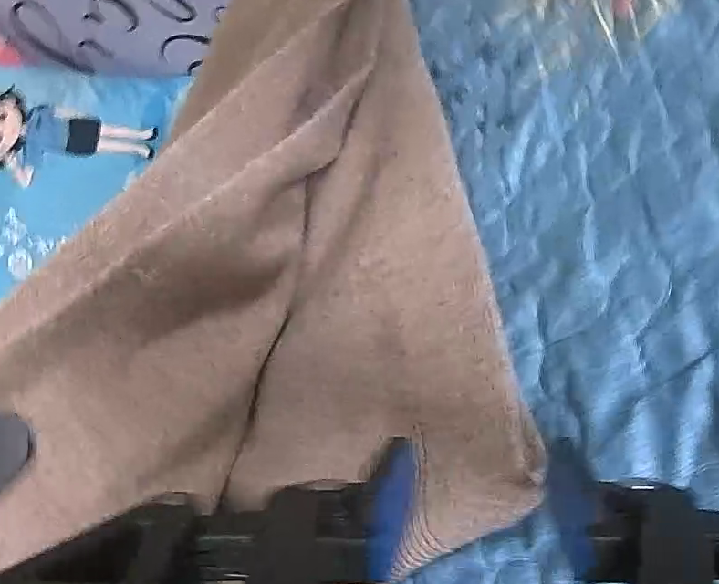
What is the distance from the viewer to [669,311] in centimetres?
16.7

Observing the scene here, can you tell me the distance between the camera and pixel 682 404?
15.5 cm

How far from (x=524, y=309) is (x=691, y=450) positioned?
0.078 m

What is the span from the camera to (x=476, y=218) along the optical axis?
9.78 inches

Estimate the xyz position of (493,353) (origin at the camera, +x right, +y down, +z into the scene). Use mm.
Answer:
(43, 20, 216)

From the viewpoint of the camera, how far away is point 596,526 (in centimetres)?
8.6

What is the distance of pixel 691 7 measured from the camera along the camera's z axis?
18.5 cm

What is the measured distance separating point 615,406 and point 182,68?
749mm

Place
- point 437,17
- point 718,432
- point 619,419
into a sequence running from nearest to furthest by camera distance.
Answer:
point 718,432 < point 619,419 < point 437,17

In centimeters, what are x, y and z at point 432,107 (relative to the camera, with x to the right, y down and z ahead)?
(3.1, -8.2, 29.1)

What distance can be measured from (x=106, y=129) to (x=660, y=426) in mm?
729

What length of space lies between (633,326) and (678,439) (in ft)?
0.118

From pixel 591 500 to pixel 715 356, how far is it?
8.1cm

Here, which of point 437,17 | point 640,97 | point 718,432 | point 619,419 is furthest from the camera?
point 437,17

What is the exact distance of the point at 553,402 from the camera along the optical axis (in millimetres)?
193

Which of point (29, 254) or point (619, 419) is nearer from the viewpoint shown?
point (619, 419)

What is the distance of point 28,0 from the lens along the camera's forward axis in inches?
29.42

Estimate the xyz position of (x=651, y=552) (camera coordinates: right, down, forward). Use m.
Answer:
(0.034, 0.032, 0.072)

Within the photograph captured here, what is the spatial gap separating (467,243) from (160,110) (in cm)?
61.5

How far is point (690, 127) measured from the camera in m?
0.175

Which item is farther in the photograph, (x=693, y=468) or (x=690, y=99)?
(x=690, y=99)

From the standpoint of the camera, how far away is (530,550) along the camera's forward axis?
18.5 cm

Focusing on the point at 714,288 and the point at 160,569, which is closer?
the point at 160,569
